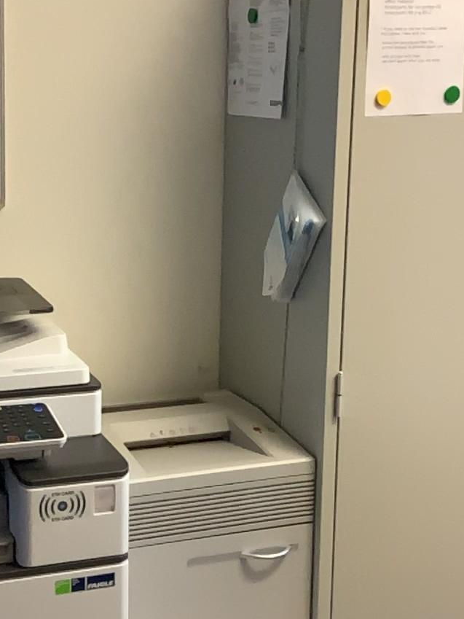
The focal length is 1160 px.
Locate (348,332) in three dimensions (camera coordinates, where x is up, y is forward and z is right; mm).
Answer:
(-44, 2264, 223)

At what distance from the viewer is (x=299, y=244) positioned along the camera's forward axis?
7.39 feet

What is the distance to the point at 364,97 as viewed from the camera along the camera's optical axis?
7.15ft

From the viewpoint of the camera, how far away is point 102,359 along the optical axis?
2.63 metres

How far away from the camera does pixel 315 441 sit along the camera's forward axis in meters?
2.29

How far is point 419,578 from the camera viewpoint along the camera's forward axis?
2459 millimetres

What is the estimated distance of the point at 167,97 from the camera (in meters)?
2.55

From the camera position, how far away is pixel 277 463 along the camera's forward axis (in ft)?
7.42

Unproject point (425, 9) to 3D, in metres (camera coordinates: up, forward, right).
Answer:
(0.56, 2.19, 0.36)

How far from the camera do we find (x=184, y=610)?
2259mm

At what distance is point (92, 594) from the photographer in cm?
192

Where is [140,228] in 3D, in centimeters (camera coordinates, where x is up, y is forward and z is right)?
(18, 260, -20)
